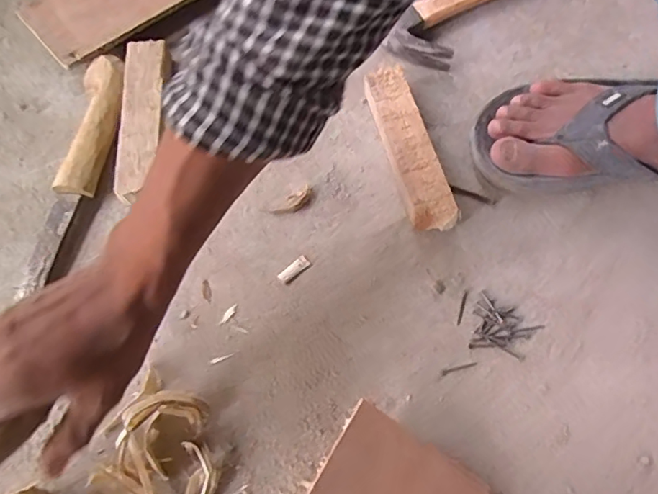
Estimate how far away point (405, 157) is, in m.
0.472
